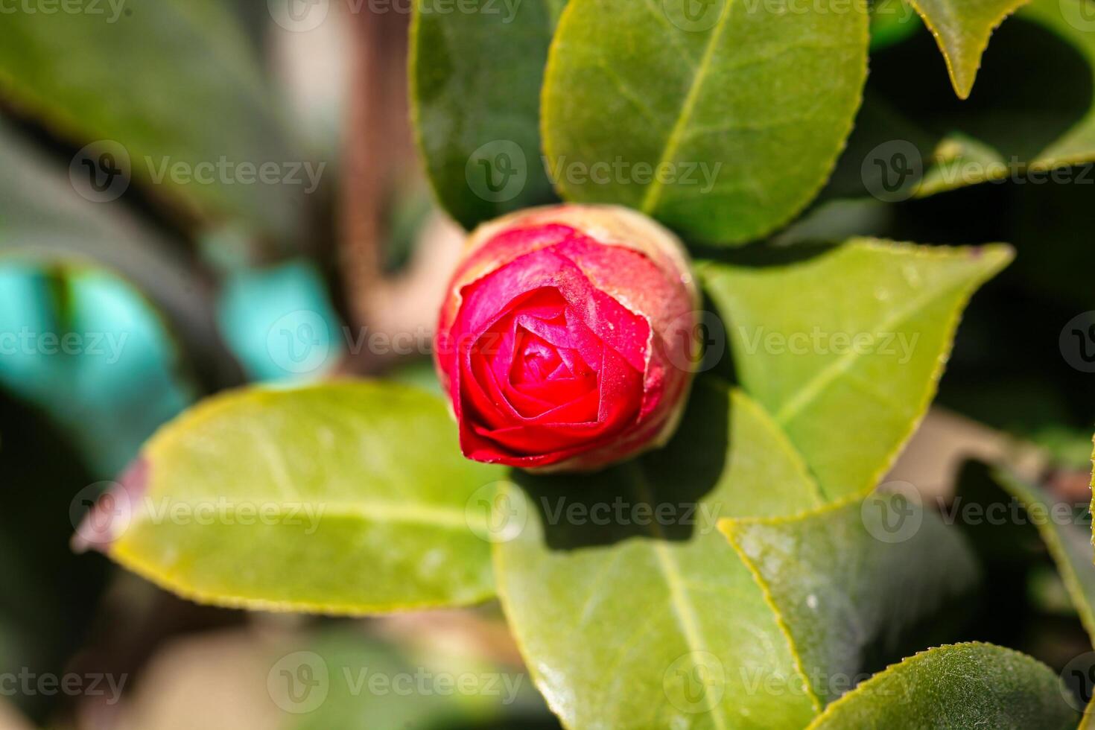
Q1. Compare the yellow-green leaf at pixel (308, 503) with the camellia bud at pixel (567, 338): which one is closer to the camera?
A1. the camellia bud

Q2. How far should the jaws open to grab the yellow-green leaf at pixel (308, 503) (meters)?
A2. 0.033 meters

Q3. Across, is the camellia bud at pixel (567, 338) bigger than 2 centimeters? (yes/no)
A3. yes

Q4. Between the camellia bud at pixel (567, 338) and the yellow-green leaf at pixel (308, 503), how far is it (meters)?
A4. 0.063 meters

